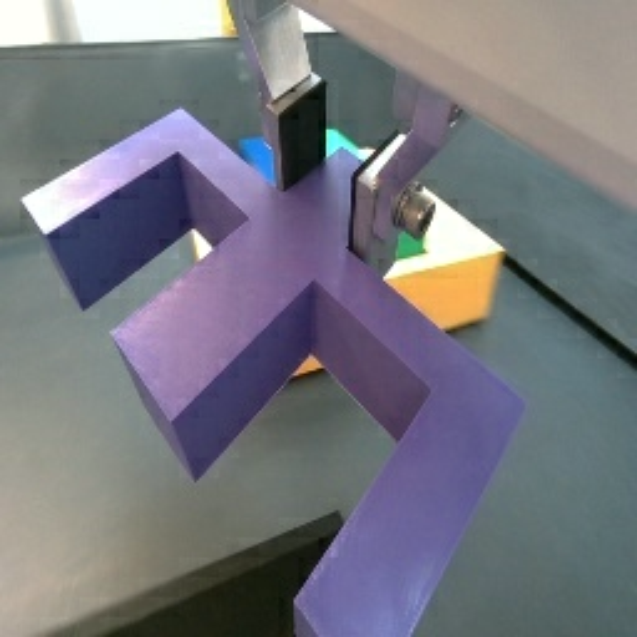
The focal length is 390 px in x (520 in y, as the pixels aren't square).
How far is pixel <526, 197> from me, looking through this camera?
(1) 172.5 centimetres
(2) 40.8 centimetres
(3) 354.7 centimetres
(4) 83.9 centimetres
(2) 40.8 centimetres
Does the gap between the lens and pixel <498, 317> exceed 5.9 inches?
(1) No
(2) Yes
(2) Yes
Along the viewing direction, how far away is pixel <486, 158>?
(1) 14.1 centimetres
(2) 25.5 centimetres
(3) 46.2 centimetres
(3) 46.2 centimetres
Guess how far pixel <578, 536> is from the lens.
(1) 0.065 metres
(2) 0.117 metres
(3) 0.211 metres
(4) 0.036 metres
(3) 0.211 metres
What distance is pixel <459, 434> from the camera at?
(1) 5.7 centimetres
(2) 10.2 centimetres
(2) 10.2 centimetres
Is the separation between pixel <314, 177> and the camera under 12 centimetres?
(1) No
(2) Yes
(1) No
